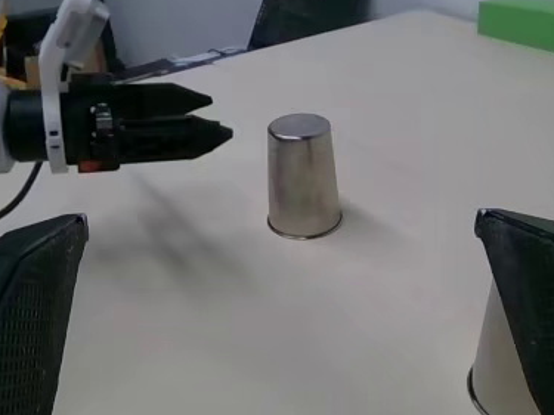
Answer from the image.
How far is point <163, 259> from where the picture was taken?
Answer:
around 407mm
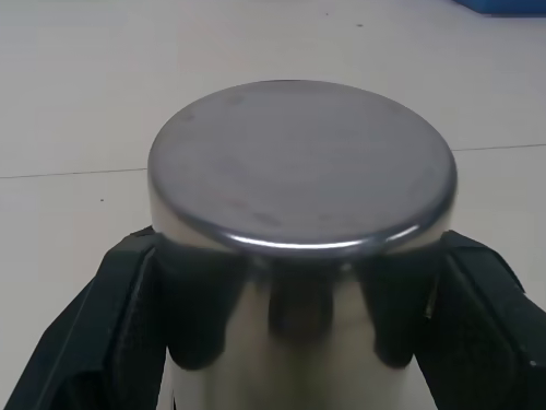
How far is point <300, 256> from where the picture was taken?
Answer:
around 58mm
